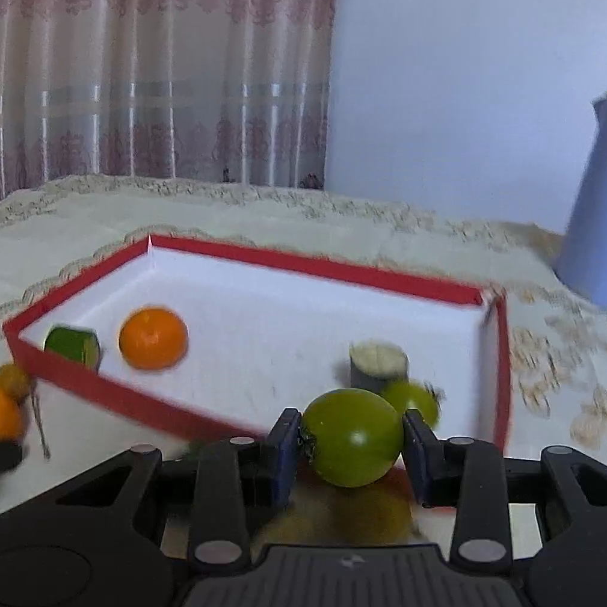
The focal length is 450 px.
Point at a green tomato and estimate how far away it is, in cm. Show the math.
Position in the image: (351, 435)
Edges: (352, 388), (352, 488)
Apparent size = 488 - 388 = 100 px
Actual size ≈ 3.0 cm
Distance = focal length × actual size / apparent size = 450 × 3.0 / 100 = 13.5 cm
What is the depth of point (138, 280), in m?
0.379
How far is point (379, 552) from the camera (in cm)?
5.7
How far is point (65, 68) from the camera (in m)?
0.750
